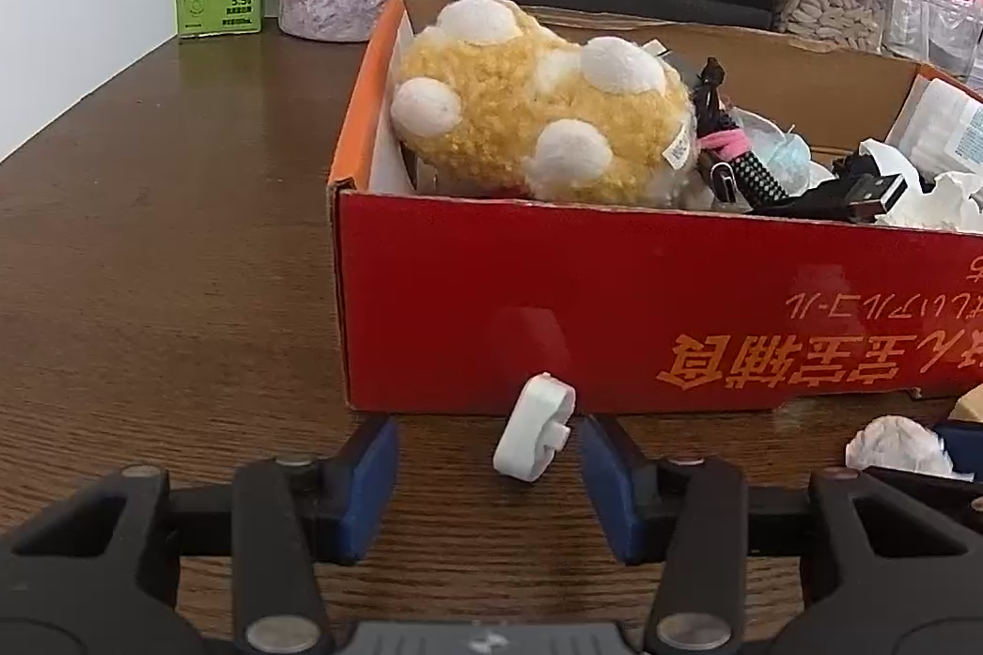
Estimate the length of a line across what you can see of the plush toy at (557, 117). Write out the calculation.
Actual size ≈ 9.7 cm
Edge pixels: (395, 63), (691, 162)
Apparent size = √((691 − 395)² + (162 − 63)²) = 312 px
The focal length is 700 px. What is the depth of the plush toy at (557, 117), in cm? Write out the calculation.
Distance = focal length × actual size / apparent size = 700 × 9.7 / 312 = 21.8 cm
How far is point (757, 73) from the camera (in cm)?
37.3
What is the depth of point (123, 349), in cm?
20.7
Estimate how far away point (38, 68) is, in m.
0.630
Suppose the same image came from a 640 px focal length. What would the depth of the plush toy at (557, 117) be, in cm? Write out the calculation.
Distance = focal length × actual size / apparent size = 640 × 9.7 / 312 = 19.9 cm
